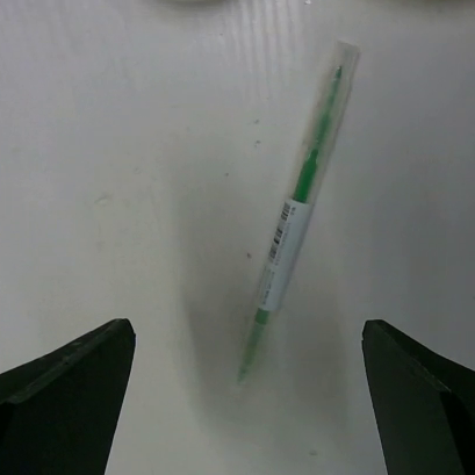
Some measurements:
how much distance between gripper fingers and the green pen at pixel <326, 117>
(in cm) Roughly is fine.
8
